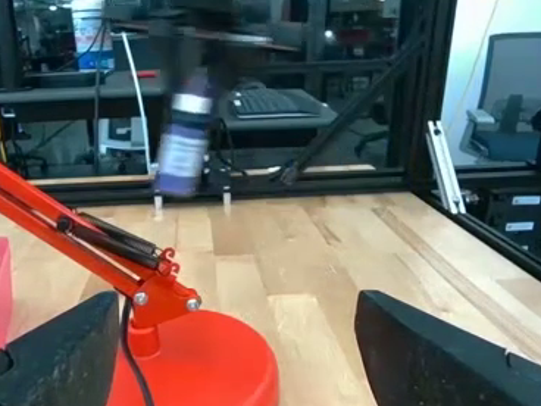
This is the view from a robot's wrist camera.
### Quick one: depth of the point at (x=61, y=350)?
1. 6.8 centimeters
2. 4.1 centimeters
1

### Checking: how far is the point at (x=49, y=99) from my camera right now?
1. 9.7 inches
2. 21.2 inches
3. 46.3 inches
3

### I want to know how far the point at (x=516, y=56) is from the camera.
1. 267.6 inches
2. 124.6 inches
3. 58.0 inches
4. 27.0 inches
2

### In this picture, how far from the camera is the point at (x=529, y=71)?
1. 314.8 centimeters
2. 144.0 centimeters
1

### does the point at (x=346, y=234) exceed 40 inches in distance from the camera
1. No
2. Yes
1

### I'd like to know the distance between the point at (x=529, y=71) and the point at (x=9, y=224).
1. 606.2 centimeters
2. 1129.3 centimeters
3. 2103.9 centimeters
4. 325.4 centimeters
4

